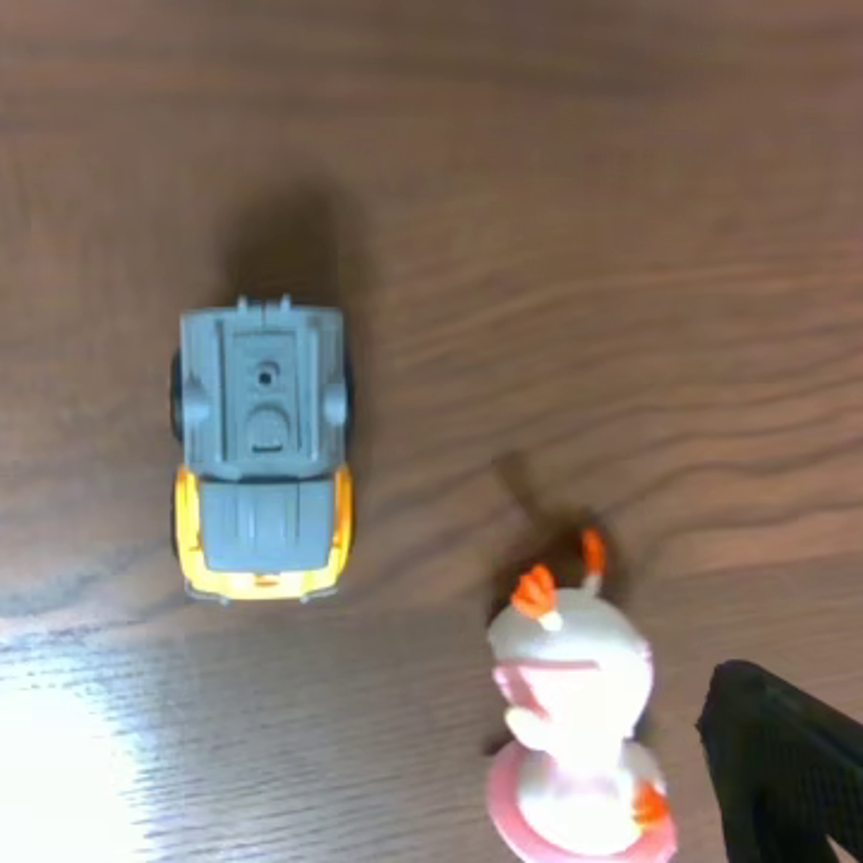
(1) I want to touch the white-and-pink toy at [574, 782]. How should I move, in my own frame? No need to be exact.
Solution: right 9 cm, down 16 cm and forward 13 cm
